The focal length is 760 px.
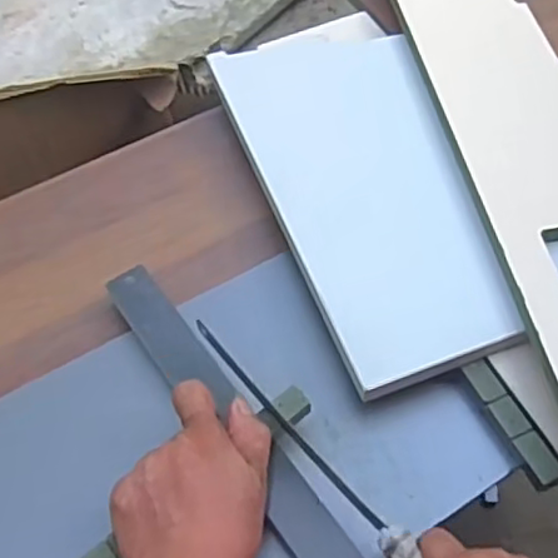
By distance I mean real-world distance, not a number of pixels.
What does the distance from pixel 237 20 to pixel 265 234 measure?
1.031 m

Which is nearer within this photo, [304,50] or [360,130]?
[360,130]

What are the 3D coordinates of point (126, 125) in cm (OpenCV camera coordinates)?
(-15.1, -15.5, 78.2)

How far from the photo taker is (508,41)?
2.158 ft

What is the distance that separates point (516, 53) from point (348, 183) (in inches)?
7.78

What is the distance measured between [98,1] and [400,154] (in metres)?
1.150

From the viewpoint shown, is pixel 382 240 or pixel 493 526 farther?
pixel 493 526

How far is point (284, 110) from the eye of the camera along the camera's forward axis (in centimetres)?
65.6

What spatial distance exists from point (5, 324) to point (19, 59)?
1040mm

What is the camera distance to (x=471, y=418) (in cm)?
51.9

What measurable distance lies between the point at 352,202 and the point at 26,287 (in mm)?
264

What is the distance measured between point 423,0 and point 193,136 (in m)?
0.248

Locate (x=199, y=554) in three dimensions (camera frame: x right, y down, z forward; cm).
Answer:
(-4.1, 14.8, 42.1)

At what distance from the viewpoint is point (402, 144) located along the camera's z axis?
2.072 ft

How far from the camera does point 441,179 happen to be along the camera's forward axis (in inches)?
23.82

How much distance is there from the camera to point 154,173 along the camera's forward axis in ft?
2.213

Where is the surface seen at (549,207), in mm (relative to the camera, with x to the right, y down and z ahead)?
(203, -54, 552)

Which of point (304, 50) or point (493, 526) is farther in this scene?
point (493, 526)

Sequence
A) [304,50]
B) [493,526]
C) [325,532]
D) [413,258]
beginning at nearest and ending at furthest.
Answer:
[325,532]
[413,258]
[304,50]
[493,526]

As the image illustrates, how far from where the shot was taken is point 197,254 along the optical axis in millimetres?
621

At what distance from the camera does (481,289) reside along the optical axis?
534 mm

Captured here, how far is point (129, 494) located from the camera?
17.72 inches

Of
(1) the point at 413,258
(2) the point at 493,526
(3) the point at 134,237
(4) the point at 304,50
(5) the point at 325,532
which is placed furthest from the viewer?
(2) the point at 493,526
